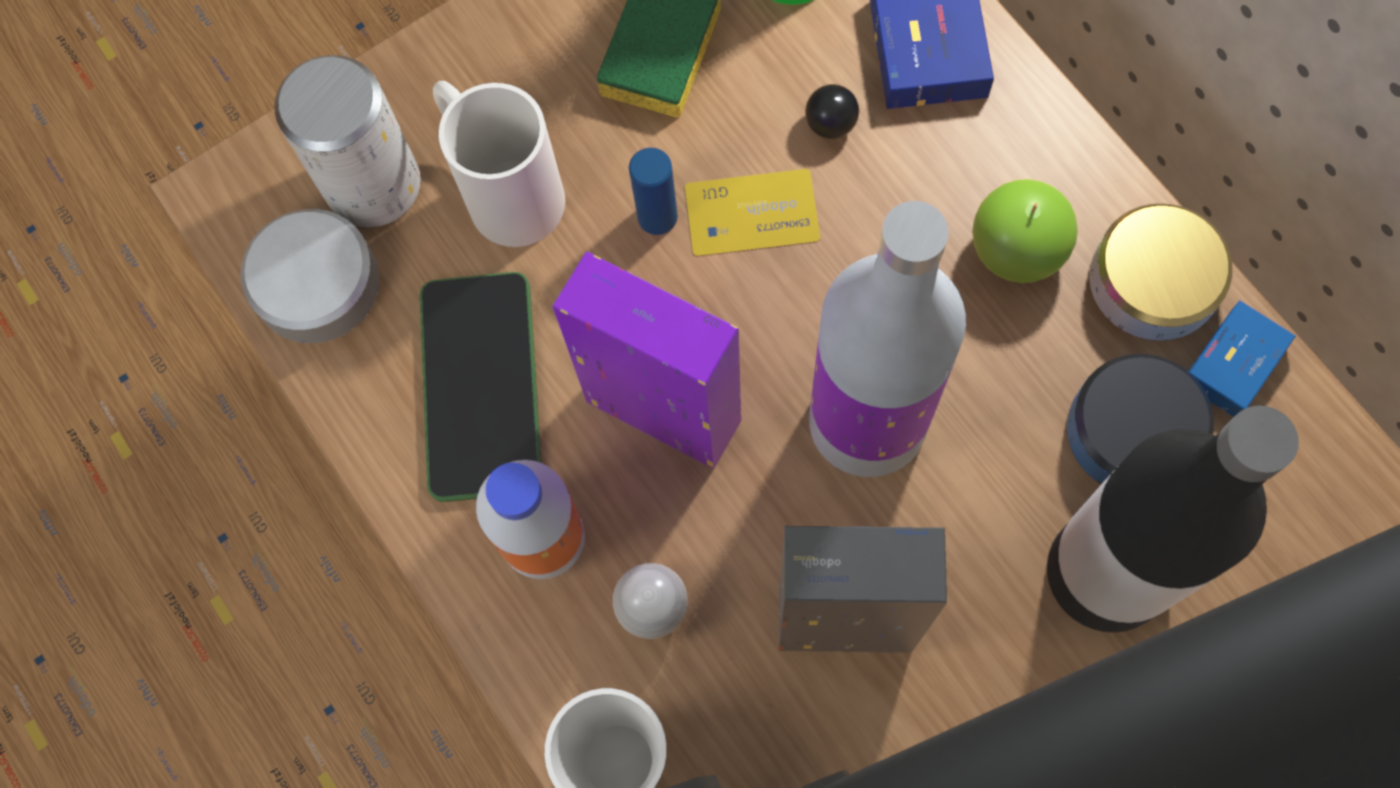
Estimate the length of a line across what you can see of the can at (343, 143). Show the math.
Physical span ≈ 6.3 cm
Opposite edges: (303, 164), (395, 118)
Apparent span = √((395 - 303)² + (164 - 118)²) = 103 px
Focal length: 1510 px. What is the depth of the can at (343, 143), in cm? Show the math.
Depth = focal length × physical span / apparent span = 1510 × 6.3 / 103 = 92.4 cm
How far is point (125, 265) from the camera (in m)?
1.806
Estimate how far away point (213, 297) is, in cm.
179.0
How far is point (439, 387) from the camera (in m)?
0.983
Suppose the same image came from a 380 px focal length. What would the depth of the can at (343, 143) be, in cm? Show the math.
Depth = focal length × physical span / apparent span = 380 × 6.3 / 103 = 23.2 cm
